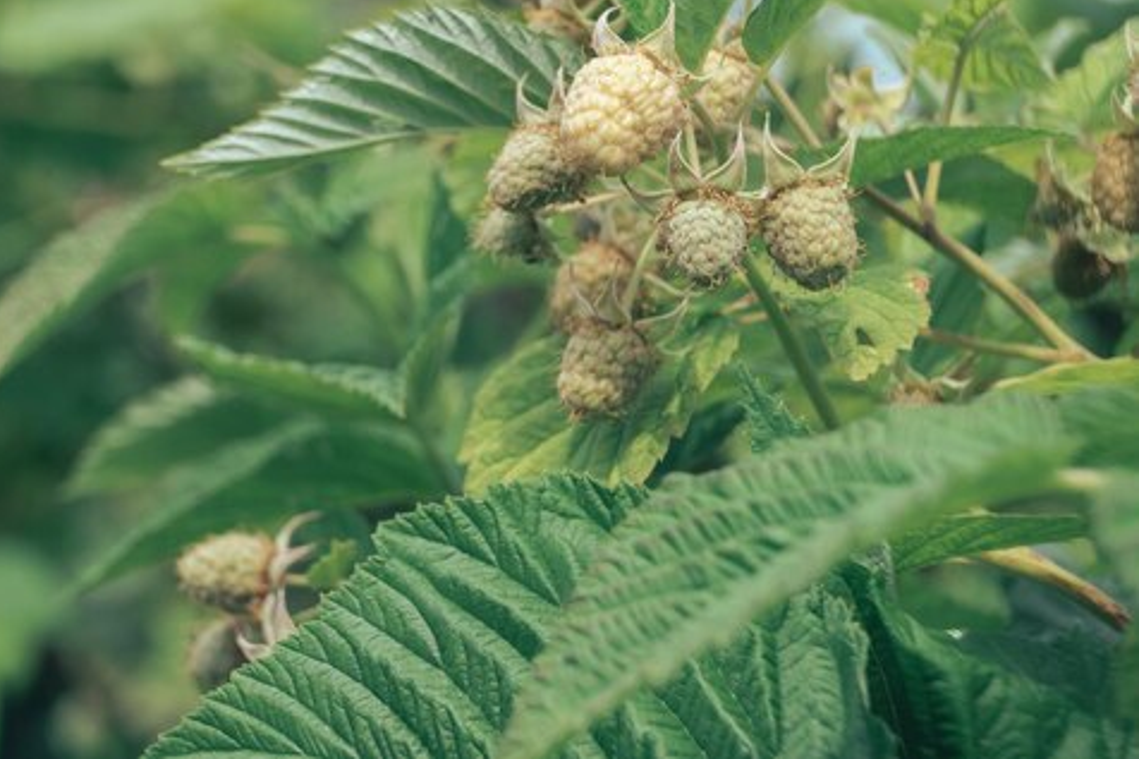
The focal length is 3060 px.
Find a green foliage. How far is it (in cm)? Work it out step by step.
Position in the image: (393, 92)
Endpoints: (173, 164), (565, 44)
Size in pixels = sqrt((565 - 173)^2 + (164 - 44)^2) = 410 px
True size ≈ 5.6 cm
Depth = focal length * true size / size in pixels = 3060 * 5.6 / 410 = 41.8 cm
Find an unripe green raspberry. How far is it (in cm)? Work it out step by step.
Position in the image: (620, 113)
Endpoints: (568, 159), (671, 70)
Size in pixels = sqrt((671 - 568)^2 + (159 - 70)^2) = 136 px
True size ≈ 1.7 cm
Depth = focal length * true size / size in pixels = 3060 * 1.7 / 136 = 38.2 cm
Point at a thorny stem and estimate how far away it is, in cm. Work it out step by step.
Position in the image: (943, 240)
Endpoints: (766, 84), (1089, 357)
Size in pixels = sqrt((1089 - 766)^2 + (357 - 84)^2) = 423 px
True size ≈ 5.7 cm
Depth = focal length * true size / size in pixels = 3060 * 5.7 / 423 = 41.2 cm
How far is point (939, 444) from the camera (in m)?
0.32
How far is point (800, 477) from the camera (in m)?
0.32
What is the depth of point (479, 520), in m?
0.39
